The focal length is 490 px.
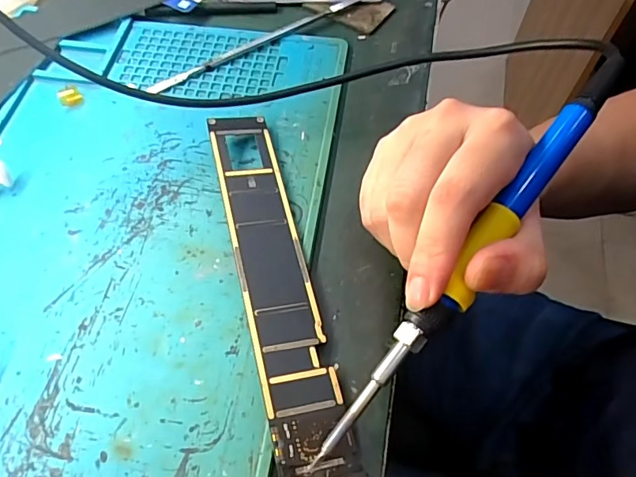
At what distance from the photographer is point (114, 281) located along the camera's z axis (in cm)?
25.2

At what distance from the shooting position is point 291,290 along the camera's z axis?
24.5 centimetres

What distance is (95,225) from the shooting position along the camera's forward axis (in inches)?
10.68

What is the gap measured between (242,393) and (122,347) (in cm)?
6.5

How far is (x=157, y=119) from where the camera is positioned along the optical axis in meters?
0.311

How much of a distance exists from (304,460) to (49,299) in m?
0.154

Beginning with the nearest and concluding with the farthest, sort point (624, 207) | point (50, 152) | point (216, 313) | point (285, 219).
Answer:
point (216, 313)
point (285, 219)
point (50, 152)
point (624, 207)

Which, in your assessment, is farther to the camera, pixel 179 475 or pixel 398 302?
pixel 398 302

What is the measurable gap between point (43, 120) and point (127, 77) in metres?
0.062

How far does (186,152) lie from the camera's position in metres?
0.300

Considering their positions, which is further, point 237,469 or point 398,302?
point 398,302

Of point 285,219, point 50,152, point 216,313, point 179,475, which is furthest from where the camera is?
point 50,152

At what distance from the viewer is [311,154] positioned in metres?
0.297

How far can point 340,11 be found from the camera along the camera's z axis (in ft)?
1.198

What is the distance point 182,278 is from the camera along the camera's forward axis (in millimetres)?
254

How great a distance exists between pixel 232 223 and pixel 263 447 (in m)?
0.114

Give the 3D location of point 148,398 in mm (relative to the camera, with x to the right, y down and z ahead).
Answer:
(-79, 75, 221)

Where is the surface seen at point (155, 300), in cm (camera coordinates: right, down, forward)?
(-8.4, 3.2, 24.8)

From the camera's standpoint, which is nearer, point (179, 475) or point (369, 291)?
point (179, 475)

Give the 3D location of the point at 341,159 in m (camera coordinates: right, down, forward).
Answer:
(0.014, -0.047, 0.298)

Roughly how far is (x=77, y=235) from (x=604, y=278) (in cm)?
113.9

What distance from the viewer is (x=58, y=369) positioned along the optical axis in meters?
0.227
